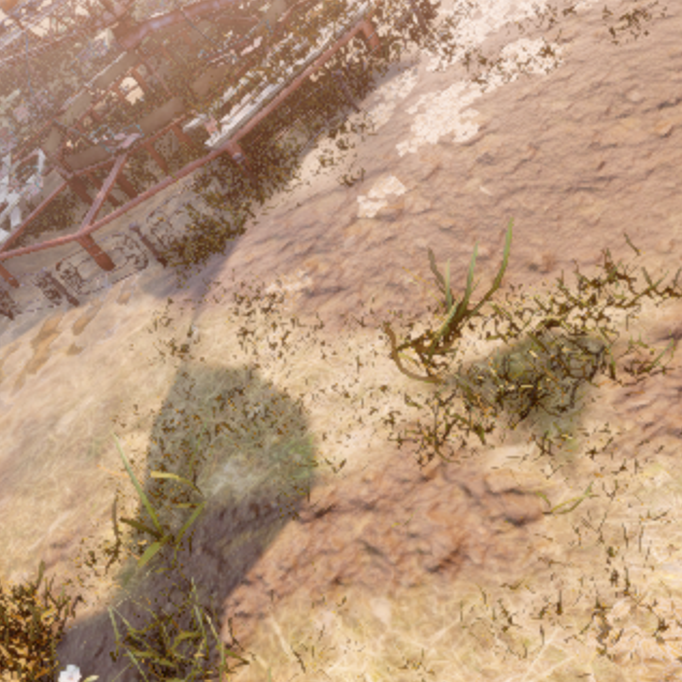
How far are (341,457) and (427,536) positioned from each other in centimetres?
126

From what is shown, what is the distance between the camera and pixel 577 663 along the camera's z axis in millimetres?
4601

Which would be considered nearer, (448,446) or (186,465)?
(448,446)

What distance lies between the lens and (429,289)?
25.2 feet

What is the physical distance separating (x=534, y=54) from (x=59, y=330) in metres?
8.46

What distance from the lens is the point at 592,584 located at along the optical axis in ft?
16.4

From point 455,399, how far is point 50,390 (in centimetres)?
626

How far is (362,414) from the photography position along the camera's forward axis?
22.7 feet

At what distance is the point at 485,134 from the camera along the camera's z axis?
347 inches

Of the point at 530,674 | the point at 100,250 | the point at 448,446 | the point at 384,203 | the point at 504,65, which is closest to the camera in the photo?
the point at 530,674

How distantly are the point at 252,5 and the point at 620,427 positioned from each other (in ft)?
55.1

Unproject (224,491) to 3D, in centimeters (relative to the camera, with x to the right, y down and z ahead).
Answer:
(-120, 149, 683)

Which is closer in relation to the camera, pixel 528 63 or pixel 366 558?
pixel 366 558

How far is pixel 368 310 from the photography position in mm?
7814

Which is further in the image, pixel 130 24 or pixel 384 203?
pixel 130 24

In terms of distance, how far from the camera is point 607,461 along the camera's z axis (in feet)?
18.6

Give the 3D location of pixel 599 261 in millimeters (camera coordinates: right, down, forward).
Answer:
(2358, -782, 7076)

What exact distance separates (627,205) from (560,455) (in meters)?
2.94

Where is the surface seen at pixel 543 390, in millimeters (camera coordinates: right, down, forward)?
(1655, 403, 6368)

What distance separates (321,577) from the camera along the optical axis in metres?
5.74

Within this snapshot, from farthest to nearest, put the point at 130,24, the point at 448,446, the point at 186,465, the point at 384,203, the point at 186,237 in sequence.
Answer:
the point at 130,24 > the point at 186,237 > the point at 384,203 > the point at 186,465 > the point at 448,446

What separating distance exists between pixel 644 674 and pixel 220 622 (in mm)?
3119

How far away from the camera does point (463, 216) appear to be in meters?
8.13
